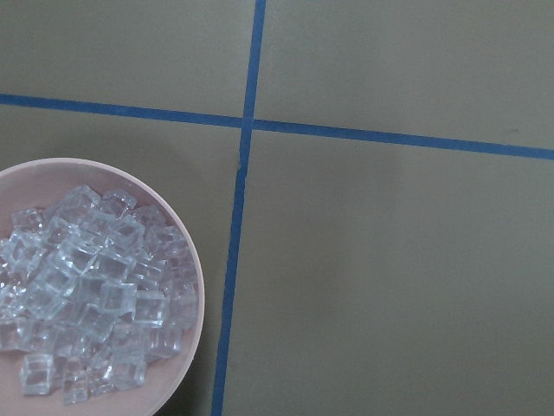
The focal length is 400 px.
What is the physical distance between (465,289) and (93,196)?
344mm

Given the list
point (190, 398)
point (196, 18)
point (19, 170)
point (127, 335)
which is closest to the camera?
point (19, 170)

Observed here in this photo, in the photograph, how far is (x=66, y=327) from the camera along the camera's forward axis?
0.320 meters

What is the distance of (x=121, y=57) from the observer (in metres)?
0.388

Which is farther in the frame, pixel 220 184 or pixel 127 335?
pixel 220 184

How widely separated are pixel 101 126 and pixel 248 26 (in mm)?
172

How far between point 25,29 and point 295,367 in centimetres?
41.7

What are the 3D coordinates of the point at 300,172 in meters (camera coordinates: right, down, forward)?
(0.022, -0.032, 0.384)

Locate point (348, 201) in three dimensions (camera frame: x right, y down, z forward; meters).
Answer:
(0.067, -0.005, 0.383)

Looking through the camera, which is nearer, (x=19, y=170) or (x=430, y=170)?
(x=19, y=170)

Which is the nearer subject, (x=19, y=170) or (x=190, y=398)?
(x=19, y=170)

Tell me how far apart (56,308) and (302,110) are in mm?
274

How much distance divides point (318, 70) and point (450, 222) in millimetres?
194

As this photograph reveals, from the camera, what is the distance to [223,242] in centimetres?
37.8

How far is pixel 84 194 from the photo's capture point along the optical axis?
328mm

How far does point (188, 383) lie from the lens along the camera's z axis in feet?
1.212

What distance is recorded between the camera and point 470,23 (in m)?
0.397

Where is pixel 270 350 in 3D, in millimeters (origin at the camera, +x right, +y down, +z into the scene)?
(-7, 134, 373)

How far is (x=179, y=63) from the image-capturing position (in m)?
0.389

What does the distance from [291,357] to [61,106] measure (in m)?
0.323

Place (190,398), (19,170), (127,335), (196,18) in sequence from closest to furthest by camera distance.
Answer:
(19,170)
(127,335)
(190,398)
(196,18)

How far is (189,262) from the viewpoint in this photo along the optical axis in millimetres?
317

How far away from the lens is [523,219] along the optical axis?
0.385 meters
